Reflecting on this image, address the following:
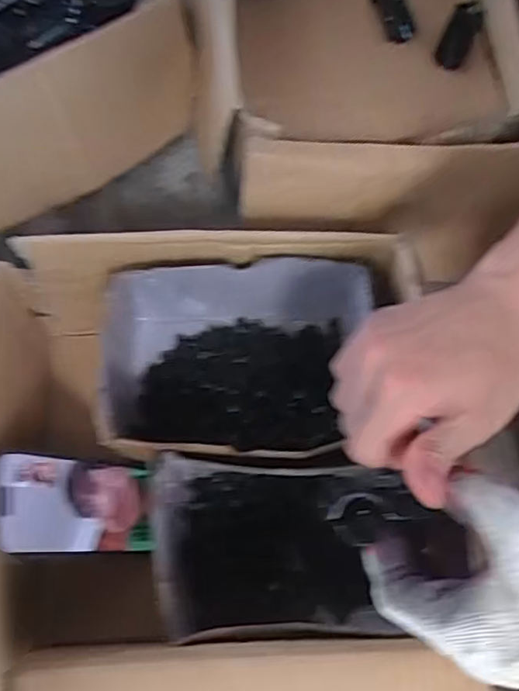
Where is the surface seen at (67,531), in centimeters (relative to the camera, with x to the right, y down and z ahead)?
(-13.7, 13.2, 42.1)

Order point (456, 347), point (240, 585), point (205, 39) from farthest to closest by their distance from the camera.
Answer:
point (205, 39), point (240, 585), point (456, 347)

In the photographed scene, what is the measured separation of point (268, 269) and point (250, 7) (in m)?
0.352

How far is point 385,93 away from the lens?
61.9 centimetres

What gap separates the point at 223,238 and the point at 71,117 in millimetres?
254

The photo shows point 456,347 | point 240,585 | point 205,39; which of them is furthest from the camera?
point 205,39

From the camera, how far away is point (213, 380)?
1.730ft

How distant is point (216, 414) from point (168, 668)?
213mm

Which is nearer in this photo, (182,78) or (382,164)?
(382,164)

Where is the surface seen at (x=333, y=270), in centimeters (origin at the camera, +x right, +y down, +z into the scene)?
(6.0, -6.2, 49.6)

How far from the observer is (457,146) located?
1.716 feet

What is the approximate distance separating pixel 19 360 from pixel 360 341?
28.7 centimetres

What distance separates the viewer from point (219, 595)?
0.455 meters

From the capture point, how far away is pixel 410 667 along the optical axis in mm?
344

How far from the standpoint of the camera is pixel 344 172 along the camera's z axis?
1.712ft

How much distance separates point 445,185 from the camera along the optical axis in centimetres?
53.1

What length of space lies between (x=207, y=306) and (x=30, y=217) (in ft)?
0.761

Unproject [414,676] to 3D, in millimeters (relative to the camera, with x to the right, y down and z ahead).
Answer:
(88, 188, 343)

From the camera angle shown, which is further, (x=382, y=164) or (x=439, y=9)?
(x=439, y=9)

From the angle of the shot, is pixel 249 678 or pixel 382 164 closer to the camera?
pixel 249 678

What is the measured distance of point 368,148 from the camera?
519 mm

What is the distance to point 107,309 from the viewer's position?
52.2 centimetres

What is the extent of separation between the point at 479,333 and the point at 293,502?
229 millimetres
